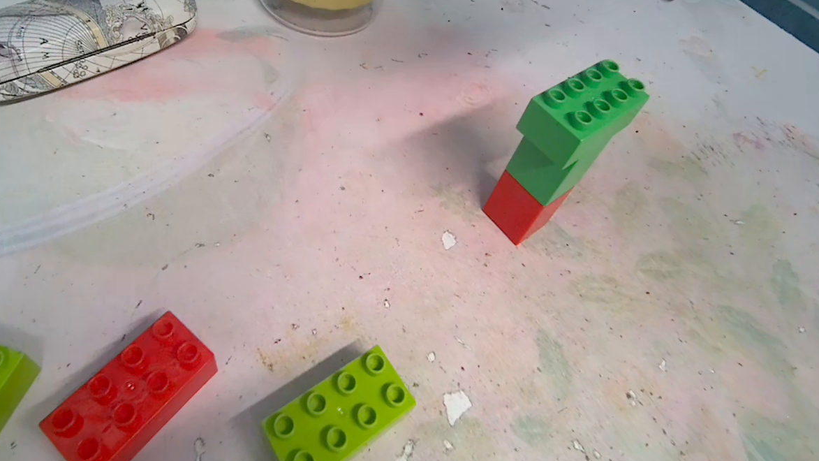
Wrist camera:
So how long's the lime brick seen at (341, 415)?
Approximately 2.4 inches.
